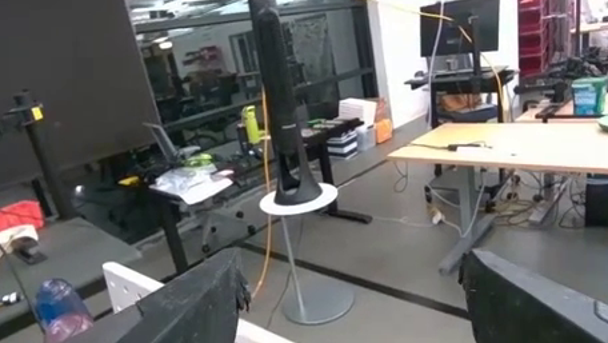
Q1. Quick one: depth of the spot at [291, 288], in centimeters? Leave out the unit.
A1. 264.8

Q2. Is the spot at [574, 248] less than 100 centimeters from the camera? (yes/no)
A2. no

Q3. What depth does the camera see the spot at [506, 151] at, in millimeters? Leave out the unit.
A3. 2176

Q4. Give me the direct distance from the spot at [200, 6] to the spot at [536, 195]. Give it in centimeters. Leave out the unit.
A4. 308.7

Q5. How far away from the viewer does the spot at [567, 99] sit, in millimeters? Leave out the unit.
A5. 2826

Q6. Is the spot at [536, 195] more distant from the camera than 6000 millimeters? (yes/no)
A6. no

